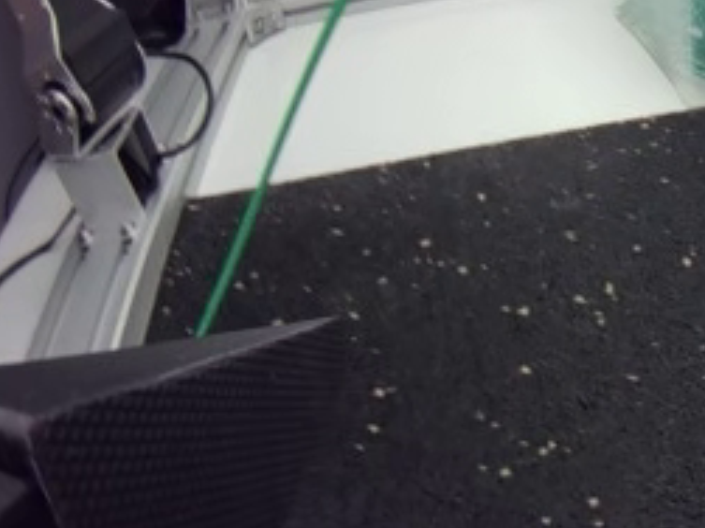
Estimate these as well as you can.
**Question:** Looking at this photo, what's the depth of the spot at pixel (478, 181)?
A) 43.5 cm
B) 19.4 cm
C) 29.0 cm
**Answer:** A

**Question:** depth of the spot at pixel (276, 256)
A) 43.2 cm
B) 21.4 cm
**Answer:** A

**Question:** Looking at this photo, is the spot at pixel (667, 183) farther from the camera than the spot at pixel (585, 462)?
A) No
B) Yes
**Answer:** B

